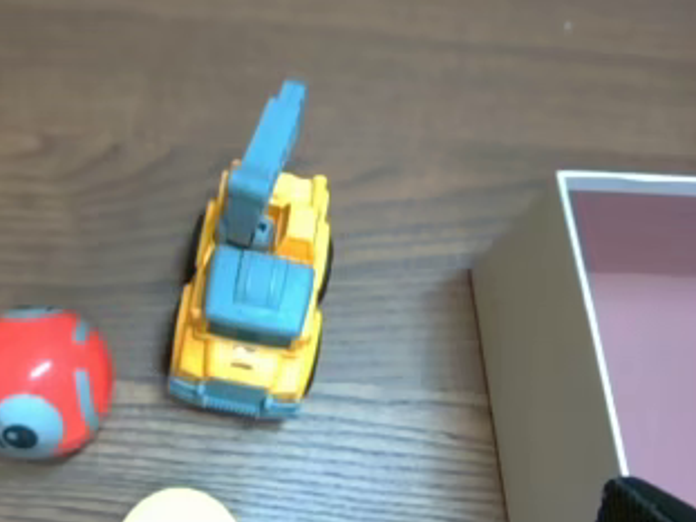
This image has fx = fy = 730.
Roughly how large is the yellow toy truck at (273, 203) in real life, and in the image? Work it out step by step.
Actual size ≈ 13.8 cm
Edge pixels: (231, 413), (297, 84)
Size in the image = √((297 - 231)² + (413 - 84)²) = 336 px
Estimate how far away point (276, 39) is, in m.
0.41
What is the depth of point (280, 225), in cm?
29.7
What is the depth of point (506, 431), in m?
0.31
